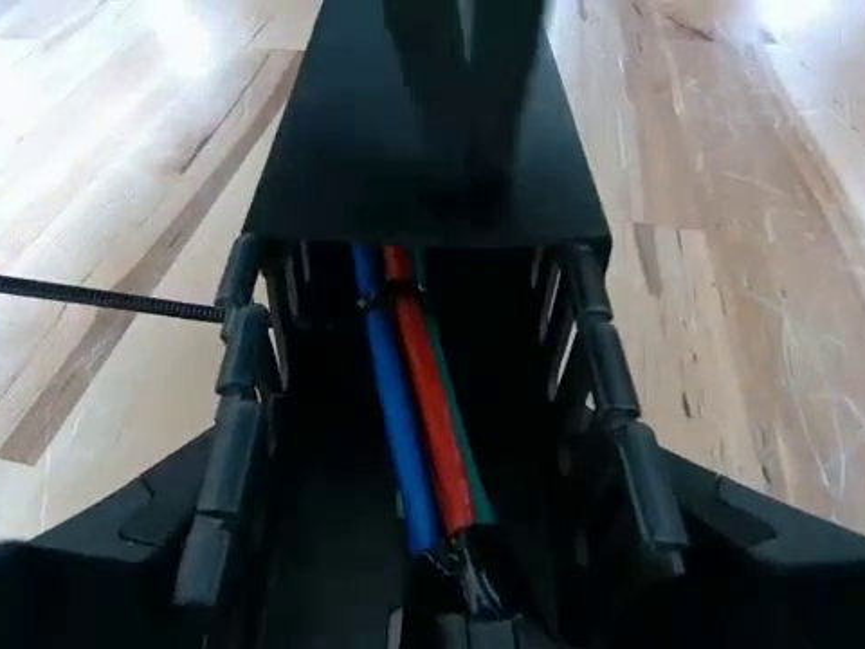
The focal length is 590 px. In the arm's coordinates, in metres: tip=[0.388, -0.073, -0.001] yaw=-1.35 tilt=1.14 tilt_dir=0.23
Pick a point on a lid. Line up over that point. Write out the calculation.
Lid: at (408, 146)
Going straight down, the gripper lands at: (413, 432)
Gap right in the image ≈ -0.001 m
Gap up in the image ≈ 0.028 m
Image right, in the arm's axes = (cos(yaw), sin(yaw)) = (cos(-1.35), sin(-1.35)) = (0.219, -0.976)
Image up, in the arm's axes = (-sin(yaw), cos(yaw)) = (0.976, 0.219)
Move = gap right × image right + gap up × image up = -0.001 × (0.219, -0.976) + 0.028 × (0.976, 0.219) = (0.027, 0.007) m
Target = tip + move = (0.388, -0.073) + (0.027, 0.007) = (0.415, -0.066) m
Distance to move = √(0.027² + 0.007²) = 0.028 m
Already lined up (within 0.02 m)? 0.028 ≥ 0.02, so no
